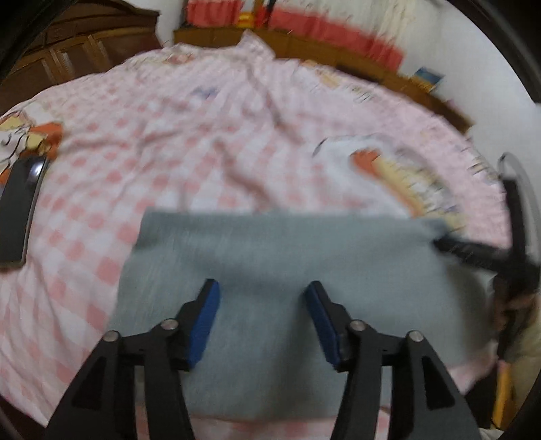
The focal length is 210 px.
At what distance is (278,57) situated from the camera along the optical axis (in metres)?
1.510

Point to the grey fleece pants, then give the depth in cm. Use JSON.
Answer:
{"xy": [287, 270], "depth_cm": 13.2}

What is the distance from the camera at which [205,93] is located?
31.7cm

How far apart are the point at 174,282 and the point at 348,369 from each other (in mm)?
106

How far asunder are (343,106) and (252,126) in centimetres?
27.2

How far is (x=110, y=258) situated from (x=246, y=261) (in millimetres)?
100

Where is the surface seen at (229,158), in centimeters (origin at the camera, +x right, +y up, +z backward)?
(-3.8, 8.4, -22.8)

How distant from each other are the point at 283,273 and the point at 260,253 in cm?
2.1

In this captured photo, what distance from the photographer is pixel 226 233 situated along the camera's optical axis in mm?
143

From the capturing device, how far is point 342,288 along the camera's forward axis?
12.8 centimetres

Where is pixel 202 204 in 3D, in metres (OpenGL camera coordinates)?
(-0.050, 0.022, -0.170)

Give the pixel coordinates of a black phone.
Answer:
[18, 210]

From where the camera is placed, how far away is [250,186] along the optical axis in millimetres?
200

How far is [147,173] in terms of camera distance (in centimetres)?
19.7

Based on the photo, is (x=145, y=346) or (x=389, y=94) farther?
(x=389, y=94)

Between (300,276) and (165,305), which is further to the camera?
(300,276)

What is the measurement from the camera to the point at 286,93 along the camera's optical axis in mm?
378

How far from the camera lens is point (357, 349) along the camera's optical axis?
0.063m

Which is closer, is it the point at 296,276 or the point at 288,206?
the point at 296,276
